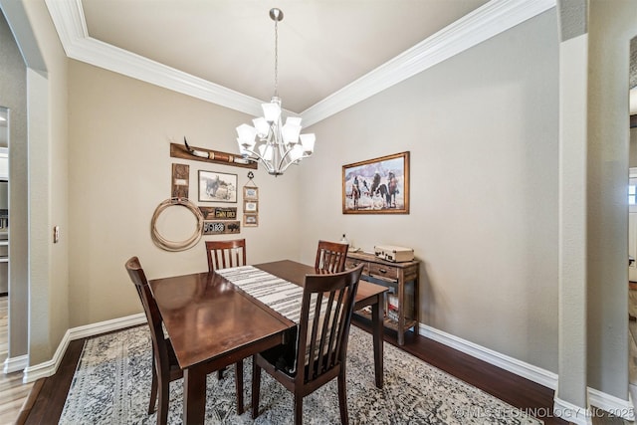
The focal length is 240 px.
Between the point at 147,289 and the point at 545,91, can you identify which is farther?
the point at 545,91

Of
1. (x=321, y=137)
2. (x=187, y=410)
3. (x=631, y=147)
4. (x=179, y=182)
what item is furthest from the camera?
(x=321, y=137)

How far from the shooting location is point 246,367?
6.51ft

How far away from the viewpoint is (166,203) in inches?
110

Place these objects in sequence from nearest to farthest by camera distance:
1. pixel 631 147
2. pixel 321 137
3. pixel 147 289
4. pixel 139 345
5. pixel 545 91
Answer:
pixel 147 289 < pixel 631 147 < pixel 545 91 < pixel 139 345 < pixel 321 137

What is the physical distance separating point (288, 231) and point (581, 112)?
3392mm

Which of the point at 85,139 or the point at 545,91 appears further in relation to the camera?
the point at 85,139

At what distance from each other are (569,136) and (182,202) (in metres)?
3.48

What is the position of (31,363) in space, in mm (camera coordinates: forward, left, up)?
(1756, 2102, -1107)

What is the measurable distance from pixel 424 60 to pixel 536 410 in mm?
2923

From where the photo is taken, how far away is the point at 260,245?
363cm

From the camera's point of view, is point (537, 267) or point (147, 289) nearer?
point (147, 289)

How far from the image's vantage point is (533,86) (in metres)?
1.78

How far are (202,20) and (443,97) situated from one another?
89.2 inches

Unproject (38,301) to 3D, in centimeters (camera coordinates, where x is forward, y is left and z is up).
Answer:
(177, 207, -65)

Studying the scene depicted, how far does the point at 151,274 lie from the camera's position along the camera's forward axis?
2.73m

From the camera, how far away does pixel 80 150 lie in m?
2.35

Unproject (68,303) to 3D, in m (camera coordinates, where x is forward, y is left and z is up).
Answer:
(2.28, 2.38, -0.86)

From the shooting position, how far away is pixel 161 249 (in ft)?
9.14

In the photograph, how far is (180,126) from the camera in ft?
9.57

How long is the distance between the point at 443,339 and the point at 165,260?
3.10m

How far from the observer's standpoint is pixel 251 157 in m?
2.18

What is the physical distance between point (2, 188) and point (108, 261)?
2.07m
